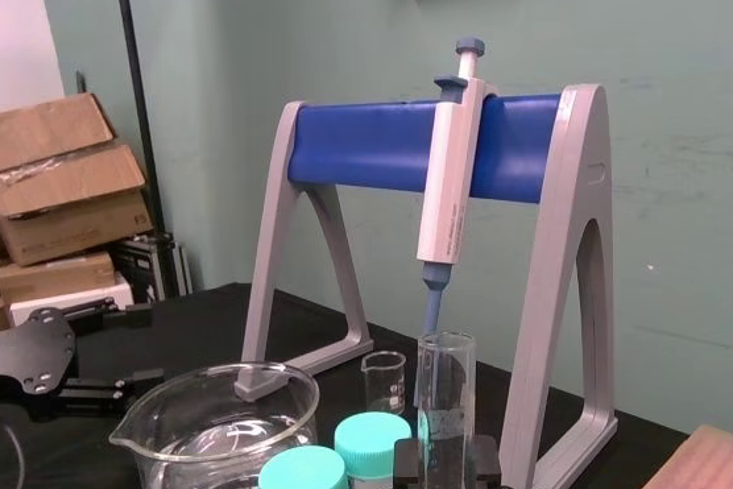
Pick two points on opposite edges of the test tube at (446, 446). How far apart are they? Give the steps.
Actual size ≈ 1.5 cm
Opposite edges: (419, 446), (469, 446)
Size in the image = 469 - 419 = 50 px
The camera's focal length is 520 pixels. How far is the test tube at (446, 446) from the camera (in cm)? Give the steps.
Distance = focal length · actual size / size in the image = 520 · 1.5 / 50 = 15.6 cm
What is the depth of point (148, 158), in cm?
111.7
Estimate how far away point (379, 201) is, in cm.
101.2
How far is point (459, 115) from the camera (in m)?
0.326
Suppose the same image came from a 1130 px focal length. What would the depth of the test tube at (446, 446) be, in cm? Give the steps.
Distance = focal length · actual size / size in the image = 1130 · 1.5 / 50 = 33.9 cm
